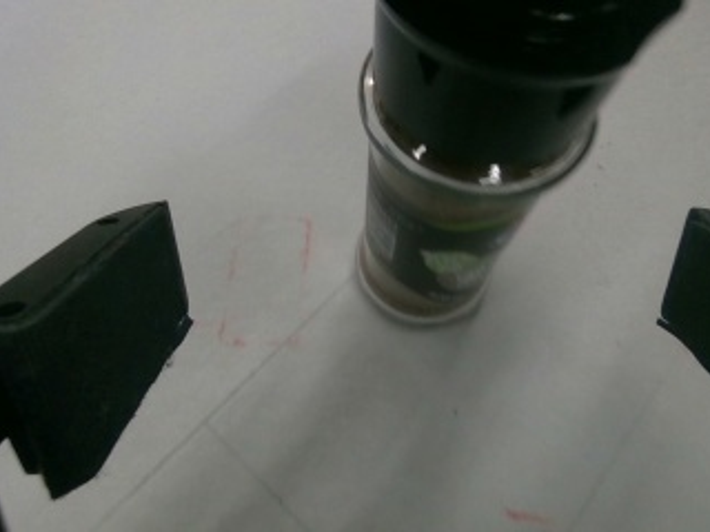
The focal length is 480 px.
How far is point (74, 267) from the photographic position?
0.067 metres

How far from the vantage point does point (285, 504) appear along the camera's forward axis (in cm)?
12.8

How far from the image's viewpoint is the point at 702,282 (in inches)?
2.92

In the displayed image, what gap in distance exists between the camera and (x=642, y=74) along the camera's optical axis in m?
0.191

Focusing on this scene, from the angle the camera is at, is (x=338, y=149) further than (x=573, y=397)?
Yes

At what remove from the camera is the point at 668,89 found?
0.188 metres

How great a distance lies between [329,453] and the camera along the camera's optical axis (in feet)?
0.436

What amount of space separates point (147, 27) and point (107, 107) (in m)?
0.042

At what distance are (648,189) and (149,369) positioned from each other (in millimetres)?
172

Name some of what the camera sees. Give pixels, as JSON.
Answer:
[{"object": "spice jar", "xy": [469, 165]}]

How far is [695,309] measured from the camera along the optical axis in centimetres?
7.6

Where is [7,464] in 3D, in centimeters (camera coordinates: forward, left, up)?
(13.0, 8.8, -5.1)

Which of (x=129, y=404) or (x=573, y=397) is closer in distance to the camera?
(x=129, y=404)

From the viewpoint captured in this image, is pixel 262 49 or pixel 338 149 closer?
pixel 338 149

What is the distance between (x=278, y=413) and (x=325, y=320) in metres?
0.030

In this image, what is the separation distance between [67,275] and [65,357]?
0.011 metres

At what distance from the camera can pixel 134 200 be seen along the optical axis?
166 mm

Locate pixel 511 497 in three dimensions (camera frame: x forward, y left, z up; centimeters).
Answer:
(12.8, -4.3, -6.3)
